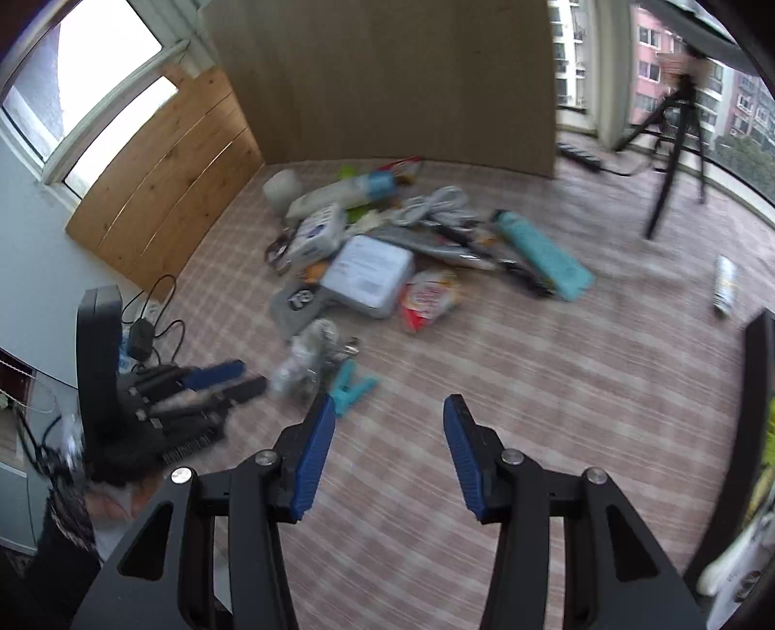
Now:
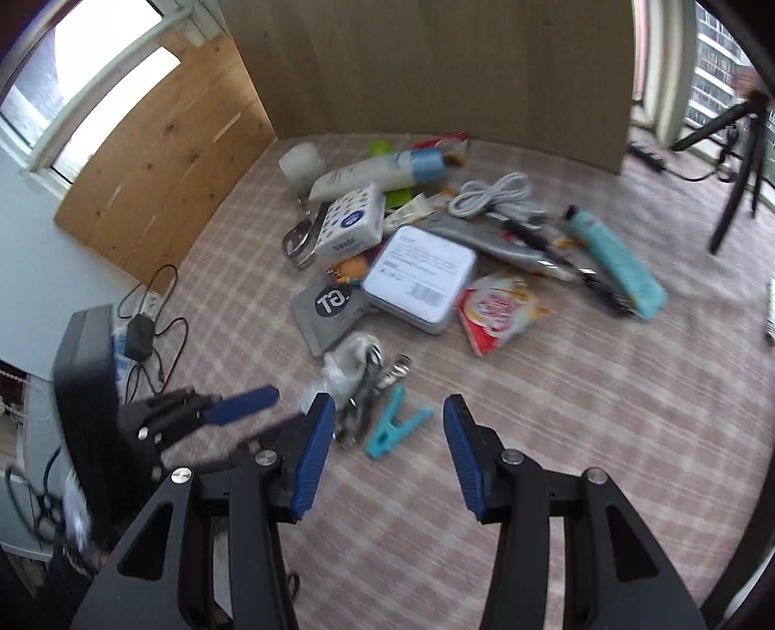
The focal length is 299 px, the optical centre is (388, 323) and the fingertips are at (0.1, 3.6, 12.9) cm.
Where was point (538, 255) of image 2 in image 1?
[462, 251]
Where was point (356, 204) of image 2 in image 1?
[320, 220]
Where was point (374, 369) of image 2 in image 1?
[329, 346]
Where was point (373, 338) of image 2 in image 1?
[327, 321]
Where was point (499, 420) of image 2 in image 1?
[431, 387]
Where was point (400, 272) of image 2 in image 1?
[350, 271]
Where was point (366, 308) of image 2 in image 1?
[326, 301]
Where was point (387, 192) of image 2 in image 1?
[349, 209]
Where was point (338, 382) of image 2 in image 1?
[301, 357]
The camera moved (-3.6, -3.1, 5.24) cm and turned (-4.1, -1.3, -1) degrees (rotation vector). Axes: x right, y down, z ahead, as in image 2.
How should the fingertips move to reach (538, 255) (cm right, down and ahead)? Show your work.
Same point in image 1: (462, 251)
Lens distortion: too large to triangulate
Depth by eye: about 19.0 cm
Right of the camera: about 10.6 cm
Down from the camera: about -4.8 cm
Offset = (right, down, depth) - fingertips = (10.6, -4.8, 19.0) - (0.1, 3.6, 12.9) = (10.5, -8.4, 6.1) cm
Would the fingertips close on that exact spot? no
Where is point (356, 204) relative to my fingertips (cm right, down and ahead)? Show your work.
Same point in image 1: (320, 220)
Lens distortion: too large to triangulate
Depth by eye: about 23.2 cm
Right of the camera: about -2.7 cm
Down from the camera: about -9.8 cm
Offset = (right, down, depth) - fingertips = (-2.7, -9.8, 23.2) - (0.1, 3.6, 12.9) = (-2.8, -13.4, 10.3) cm
Would the fingertips close on that exact spot? no
